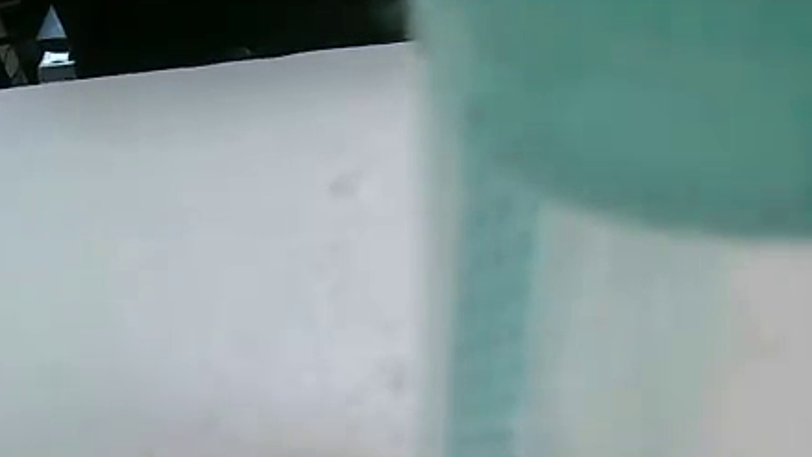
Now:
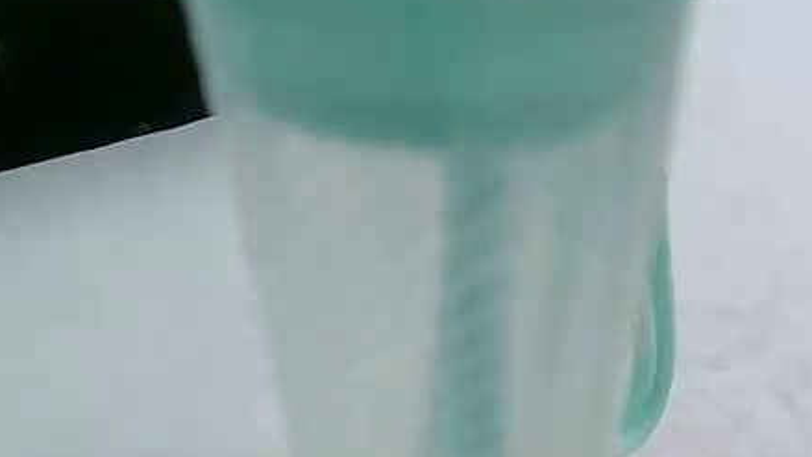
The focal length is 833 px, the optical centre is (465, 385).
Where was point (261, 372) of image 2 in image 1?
[340, 316]
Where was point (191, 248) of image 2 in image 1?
[281, 182]
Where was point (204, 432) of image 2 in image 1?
[278, 366]
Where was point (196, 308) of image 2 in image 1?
[281, 242]
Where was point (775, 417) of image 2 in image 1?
out of view
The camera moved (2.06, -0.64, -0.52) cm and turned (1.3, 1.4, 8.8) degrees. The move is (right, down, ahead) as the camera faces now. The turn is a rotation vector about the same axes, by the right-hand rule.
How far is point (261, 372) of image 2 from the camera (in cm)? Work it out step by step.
Match in image 1: (340, 316)
Lens distortion: small
With the camera's turn undone = (340, 316) rotated by (-1.3, -1.4, -8.8) degrees = (312, 356)
Disparity in x = 312 - 261 = 51 px
Pixels from centre = 312 - 465 = -153 px
Depth = (focal length * move right - pixels from centre * move ahead) / disparity = (833 * 2.06 - (-153) * (-0.52)) / 51 = (1715.98 - 79.56) / 51 = 1636.42 / 51 = 32.1 cm
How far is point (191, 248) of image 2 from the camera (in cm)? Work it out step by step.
Match in image 1: (281, 182)
Lens distortion: small
With the camera's turn undone = (281, 182) rotated by (-1.3, -1.4, -8.8) degrees = (233, 233)
Disparity in x = 233 - 191 = 42 px
Pixels from centre = 233 - 465 = -232 px
Depth = (focal length * move right - pixels from centre * move ahead) / disparity = (833 * 2.06 - (-232) * (-0.52)) / 42 = (1715.98 - 120.64) / 42 = 1595.34 / 42 = 38.0 cm
